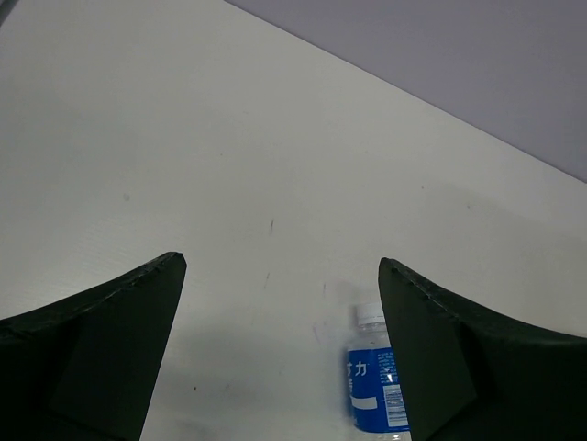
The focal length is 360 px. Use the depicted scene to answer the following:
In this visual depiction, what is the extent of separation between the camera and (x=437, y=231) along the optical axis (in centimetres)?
46.6

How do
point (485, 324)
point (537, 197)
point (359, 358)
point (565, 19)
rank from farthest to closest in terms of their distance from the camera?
point (537, 197), point (565, 19), point (359, 358), point (485, 324)

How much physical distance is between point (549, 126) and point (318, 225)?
0.410m

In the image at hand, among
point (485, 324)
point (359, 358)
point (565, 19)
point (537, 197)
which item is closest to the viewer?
point (485, 324)

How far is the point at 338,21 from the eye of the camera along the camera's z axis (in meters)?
0.440

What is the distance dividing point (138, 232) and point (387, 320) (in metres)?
0.258

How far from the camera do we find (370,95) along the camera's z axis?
0.489m

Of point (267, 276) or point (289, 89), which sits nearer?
point (267, 276)

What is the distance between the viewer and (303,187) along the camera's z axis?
0.405m

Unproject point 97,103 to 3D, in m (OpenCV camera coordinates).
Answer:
(-0.188, -0.115, 0.342)

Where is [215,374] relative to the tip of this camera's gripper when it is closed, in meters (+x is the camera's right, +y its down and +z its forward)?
(-0.063, 0.115, 0.165)

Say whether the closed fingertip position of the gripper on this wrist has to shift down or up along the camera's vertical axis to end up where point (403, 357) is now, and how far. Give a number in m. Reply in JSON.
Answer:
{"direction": "down", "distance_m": 0.027}

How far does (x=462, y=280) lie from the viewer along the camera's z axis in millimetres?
459

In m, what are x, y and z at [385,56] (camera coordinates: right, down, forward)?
(0.122, -0.222, 0.475)

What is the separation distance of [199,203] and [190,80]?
14.1 cm

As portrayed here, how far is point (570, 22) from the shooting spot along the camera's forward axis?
0.394 meters

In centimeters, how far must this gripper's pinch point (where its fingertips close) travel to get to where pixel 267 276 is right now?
21.4

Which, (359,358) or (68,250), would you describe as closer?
(68,250)

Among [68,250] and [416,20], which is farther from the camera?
[416,20]

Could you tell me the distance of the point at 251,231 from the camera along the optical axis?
14.44 inches

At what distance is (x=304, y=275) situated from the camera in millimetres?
375

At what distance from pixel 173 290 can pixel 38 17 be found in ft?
1.189

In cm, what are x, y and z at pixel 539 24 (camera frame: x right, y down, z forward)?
(27.7, -22.4, 40.1)

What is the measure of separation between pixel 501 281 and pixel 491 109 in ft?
0.819

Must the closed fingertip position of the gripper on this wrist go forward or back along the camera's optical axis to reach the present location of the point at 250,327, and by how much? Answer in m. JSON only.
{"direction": "forward", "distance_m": 0.189}

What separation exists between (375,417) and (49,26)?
0.474 metres

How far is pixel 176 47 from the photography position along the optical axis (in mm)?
393
